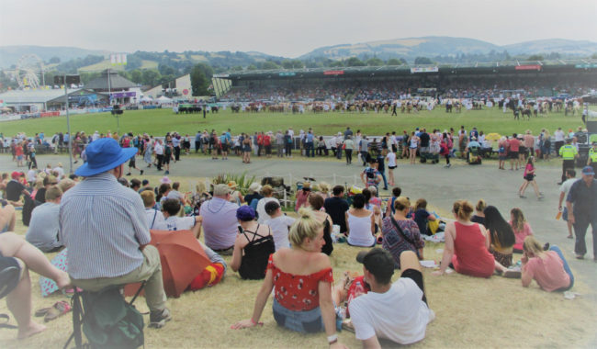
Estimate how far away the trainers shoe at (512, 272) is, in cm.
626.2
